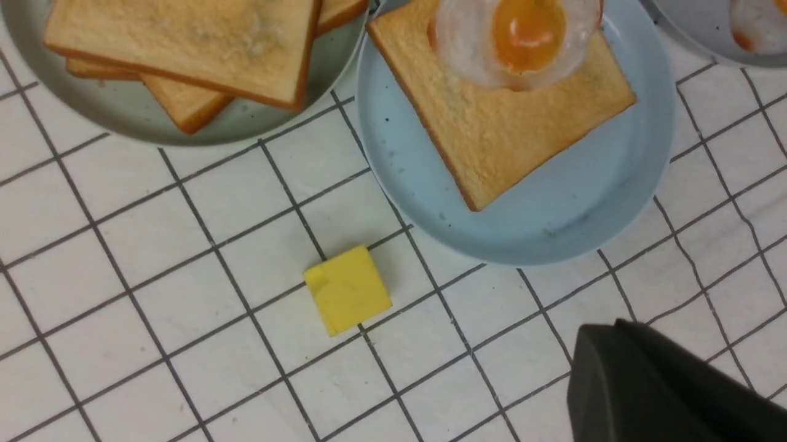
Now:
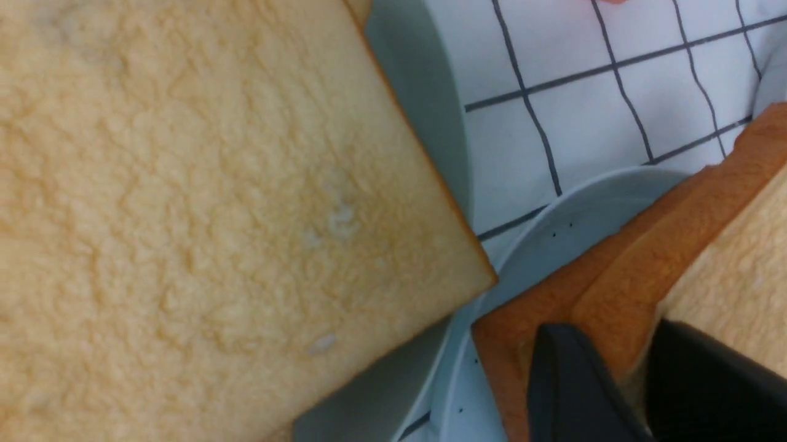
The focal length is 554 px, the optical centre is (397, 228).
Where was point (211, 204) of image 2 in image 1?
out of view
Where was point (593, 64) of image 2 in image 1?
out of view
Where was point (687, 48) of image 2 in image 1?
out of view
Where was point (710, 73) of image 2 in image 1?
out of view
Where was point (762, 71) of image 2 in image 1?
out of view
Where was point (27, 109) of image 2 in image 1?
out of view
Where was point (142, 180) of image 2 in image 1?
out of view
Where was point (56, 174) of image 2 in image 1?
out of view
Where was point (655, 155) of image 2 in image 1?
out of view
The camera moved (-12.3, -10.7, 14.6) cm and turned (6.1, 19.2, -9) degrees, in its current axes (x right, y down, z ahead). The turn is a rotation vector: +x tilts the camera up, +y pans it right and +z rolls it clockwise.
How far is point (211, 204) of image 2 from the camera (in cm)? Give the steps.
Match in image 1: out of view, so can't triangulate
Estimated depth ≈ 10.1 cm
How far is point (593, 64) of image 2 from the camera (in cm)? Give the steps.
Match in image 1: out of view, so can't triangulate
Estimated depth ≈ 20.9 cm
